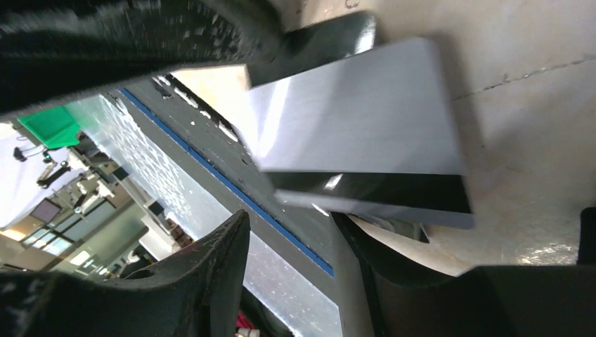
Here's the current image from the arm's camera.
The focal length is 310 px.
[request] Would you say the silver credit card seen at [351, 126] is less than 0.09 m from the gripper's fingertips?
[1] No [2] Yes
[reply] 2
